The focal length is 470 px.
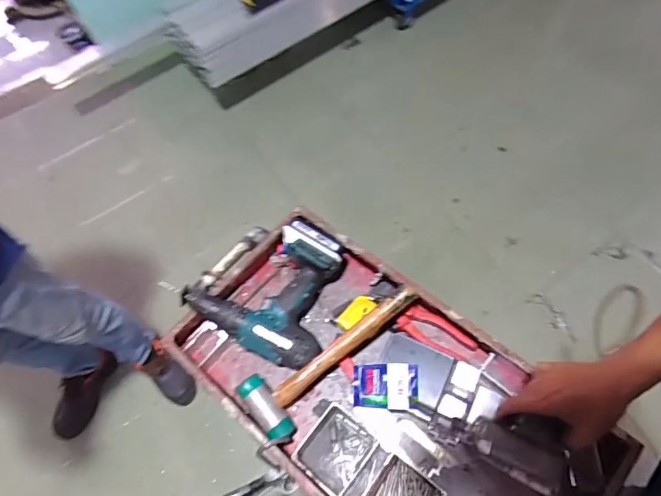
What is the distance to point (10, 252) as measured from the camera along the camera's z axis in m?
0.814

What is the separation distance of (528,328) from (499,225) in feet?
1.299

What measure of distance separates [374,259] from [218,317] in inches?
11.09

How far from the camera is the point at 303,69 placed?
206.6cm

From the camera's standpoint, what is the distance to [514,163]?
1.720 meters

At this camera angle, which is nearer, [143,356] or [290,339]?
[290,339]

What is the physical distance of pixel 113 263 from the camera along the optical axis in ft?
5.412

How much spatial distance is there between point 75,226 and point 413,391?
1.364 m

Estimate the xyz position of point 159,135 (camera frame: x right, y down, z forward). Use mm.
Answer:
(-727, -478, 2008)

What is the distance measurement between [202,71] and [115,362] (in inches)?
43.61

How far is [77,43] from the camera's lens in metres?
2.222

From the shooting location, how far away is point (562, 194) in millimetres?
1759

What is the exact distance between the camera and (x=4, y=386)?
4.611 feet

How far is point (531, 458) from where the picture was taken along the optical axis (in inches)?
21.87

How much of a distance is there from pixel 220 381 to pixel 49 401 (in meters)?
0.898

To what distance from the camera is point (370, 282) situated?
876 mm

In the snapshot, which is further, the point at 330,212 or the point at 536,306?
the point at 330,212

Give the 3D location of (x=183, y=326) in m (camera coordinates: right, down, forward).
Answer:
(-0.250, 0.134, 0.802)

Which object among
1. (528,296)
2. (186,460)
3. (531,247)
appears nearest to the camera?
(186,460)

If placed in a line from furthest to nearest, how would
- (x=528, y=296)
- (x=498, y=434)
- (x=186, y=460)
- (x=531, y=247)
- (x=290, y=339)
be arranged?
(x=531, y=247), (x=528, y=296), (x=186, y=460), (x=290, y=339), (x=498, y=434)

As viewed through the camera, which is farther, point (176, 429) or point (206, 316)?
point (176, 429)

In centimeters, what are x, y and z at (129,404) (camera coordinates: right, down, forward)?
(-59.8, 46.5, 140.8)

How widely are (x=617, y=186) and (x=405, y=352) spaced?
4.661ft
